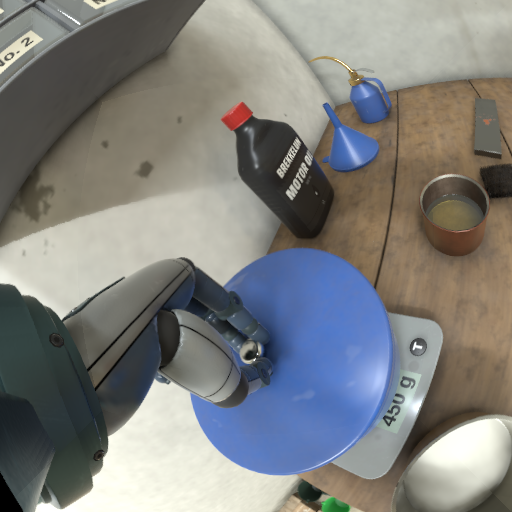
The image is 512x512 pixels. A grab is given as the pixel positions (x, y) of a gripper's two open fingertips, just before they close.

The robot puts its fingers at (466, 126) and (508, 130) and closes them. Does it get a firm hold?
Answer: Yes

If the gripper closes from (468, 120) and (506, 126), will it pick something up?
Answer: Yes

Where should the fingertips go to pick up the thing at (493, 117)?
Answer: [[470, 122], [504, 127]]

